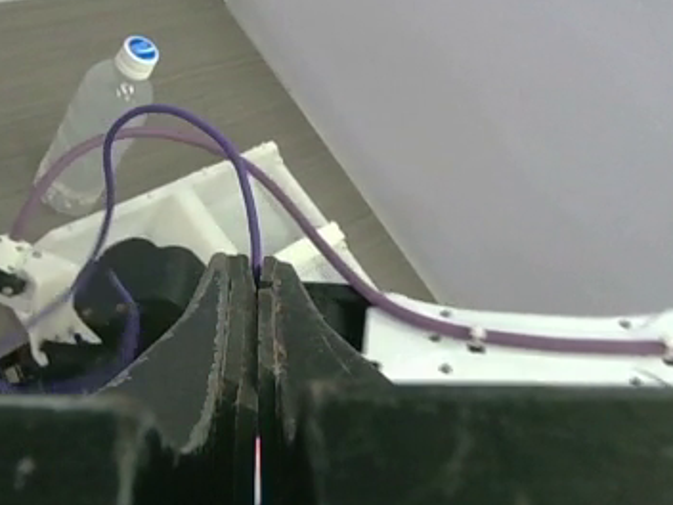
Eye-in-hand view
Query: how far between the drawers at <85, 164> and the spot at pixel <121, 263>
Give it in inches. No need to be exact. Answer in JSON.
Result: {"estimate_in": null}
